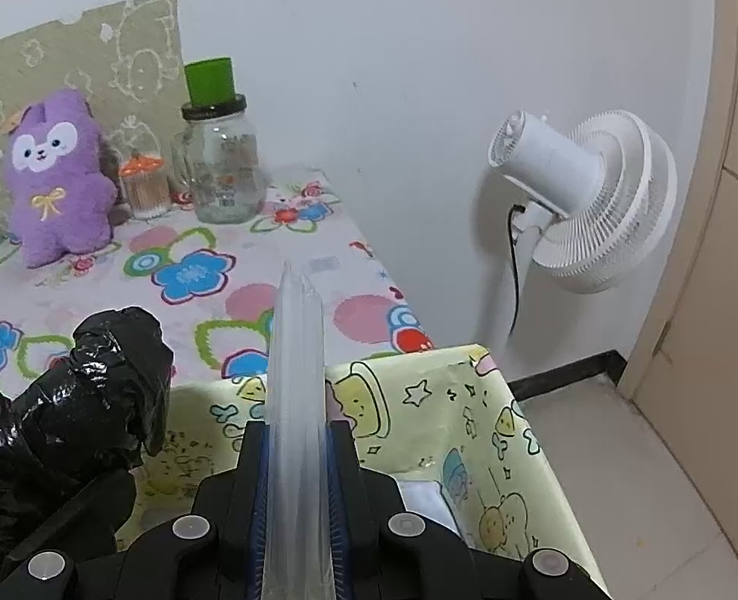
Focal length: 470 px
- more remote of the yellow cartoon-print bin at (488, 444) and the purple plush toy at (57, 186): The purple plush toy
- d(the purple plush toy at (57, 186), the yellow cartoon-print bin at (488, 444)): 0.505 m
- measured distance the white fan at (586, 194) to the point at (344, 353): 0.450 m
